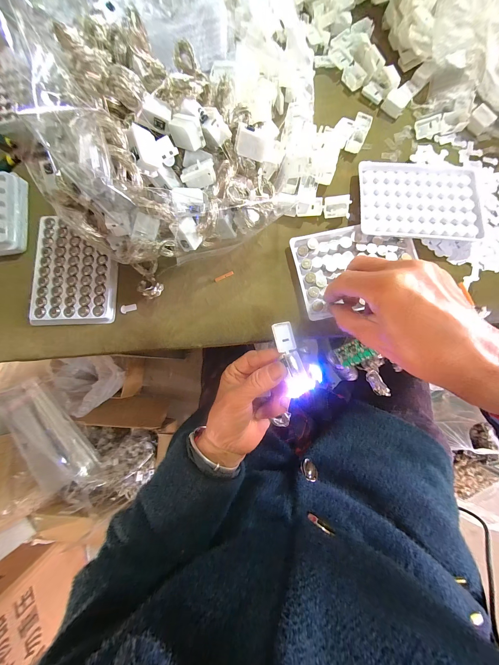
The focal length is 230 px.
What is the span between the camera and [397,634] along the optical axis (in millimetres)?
131

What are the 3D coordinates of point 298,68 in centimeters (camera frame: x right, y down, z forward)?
(6.1, -33.4, 29.4)

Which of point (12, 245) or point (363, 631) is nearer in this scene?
point (363, 631)

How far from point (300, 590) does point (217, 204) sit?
0.273 metres

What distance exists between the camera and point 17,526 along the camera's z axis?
2.447 feet

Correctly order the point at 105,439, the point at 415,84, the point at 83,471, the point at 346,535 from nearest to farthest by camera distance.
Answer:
the point at 346,535
the point at 415,84
the point at 83,471
the point at 105,439

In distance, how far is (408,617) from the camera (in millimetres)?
142

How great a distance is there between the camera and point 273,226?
26.5 centimetres

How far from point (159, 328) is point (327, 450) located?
11.31 inches

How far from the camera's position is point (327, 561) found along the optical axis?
16.3 cm

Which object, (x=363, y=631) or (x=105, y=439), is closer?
(x=363, y=631)

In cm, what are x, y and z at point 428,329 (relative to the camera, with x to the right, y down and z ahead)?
(11.5, -0.2, 15.0)

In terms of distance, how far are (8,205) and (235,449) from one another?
1.223 feet

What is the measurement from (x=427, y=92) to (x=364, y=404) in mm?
438

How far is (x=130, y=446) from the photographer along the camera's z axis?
0.765 m

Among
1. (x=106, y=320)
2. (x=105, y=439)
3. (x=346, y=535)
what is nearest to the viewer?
(x=346, y=535)

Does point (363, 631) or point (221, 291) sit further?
point (221, 291)

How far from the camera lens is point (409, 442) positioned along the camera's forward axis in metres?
0.353

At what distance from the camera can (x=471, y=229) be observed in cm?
24.7

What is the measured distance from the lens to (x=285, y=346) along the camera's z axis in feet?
0.725

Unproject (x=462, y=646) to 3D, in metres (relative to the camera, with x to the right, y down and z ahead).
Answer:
(0.121, 0.179, 0.133)

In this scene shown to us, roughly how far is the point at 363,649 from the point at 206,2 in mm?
547

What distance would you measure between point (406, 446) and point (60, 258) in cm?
52.8
